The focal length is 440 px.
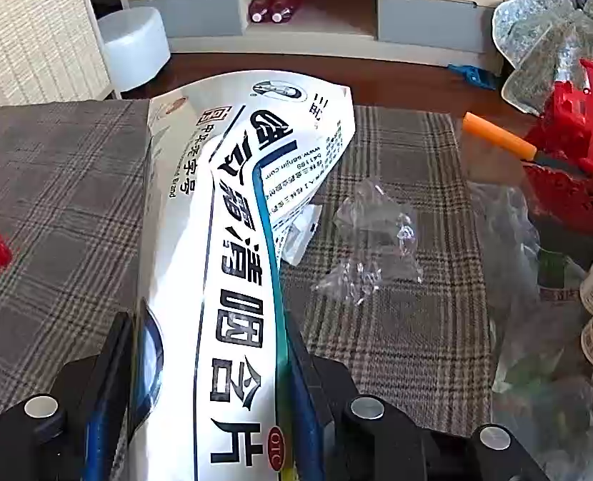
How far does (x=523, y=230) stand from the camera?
0.56 m

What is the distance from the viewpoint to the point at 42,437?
2.48 inches

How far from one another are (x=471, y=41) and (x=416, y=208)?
123.9 centimetres

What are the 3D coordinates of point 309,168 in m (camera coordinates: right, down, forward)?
(0.004, -0.022, 0.136)

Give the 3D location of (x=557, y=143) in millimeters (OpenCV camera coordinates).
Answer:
(299, -100, 423)

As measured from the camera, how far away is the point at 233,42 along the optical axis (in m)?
1.56

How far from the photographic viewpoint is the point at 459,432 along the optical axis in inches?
12.07

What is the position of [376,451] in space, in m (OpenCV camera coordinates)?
(0.015, 0.036, 0.070)

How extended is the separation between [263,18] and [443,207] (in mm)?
1395

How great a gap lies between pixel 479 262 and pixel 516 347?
130 mm

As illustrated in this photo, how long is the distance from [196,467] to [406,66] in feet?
5.34

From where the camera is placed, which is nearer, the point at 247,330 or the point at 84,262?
the point at 247,330

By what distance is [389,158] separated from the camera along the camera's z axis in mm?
523

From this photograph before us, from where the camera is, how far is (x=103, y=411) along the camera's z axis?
0.07 metres

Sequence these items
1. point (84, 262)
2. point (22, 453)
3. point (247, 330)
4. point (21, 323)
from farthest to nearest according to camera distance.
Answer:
point (84, 262)
point (21, 323)
point (247, 330)
point (22, 453)

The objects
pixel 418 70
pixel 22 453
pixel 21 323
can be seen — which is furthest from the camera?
pixel 418 70

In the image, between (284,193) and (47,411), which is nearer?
(47,411)

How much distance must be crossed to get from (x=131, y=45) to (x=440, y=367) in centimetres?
136.6

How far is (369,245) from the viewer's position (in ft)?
1.43

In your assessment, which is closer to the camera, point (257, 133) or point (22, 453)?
point (22, 453)

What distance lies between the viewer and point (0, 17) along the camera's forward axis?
2.556 feet

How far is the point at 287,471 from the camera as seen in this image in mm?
87

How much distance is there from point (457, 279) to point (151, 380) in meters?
0.37
